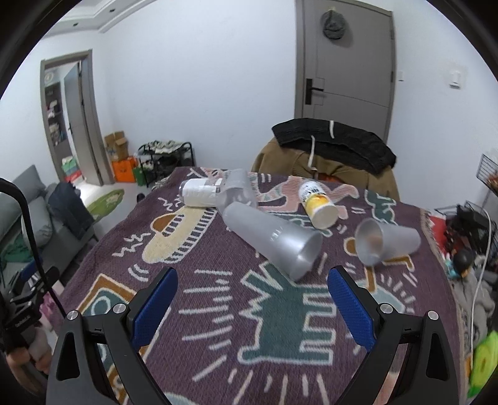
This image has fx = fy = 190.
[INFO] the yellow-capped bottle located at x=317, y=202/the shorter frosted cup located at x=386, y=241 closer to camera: shorter frosted cup
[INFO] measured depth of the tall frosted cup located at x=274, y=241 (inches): 12
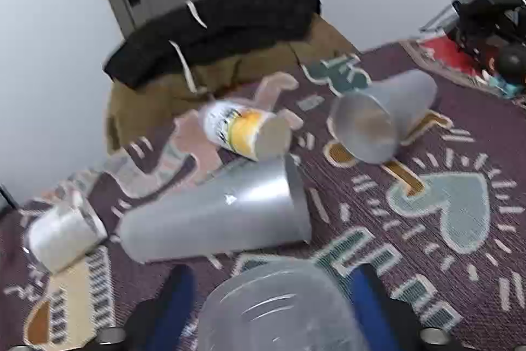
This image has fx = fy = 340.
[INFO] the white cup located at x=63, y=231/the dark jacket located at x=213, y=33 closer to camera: white cup
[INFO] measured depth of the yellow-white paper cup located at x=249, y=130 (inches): 15
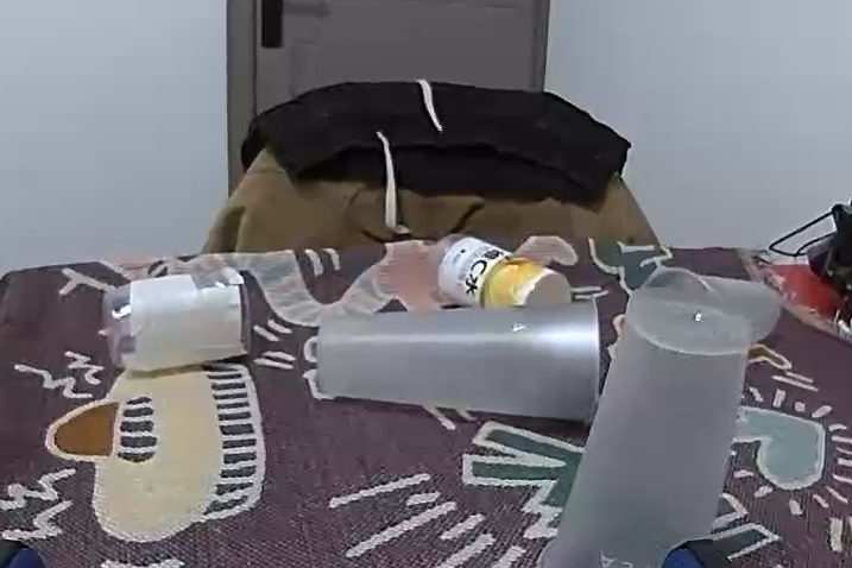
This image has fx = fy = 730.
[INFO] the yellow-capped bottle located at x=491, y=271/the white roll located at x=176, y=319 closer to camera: white roll
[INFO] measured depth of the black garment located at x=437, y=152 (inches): 36
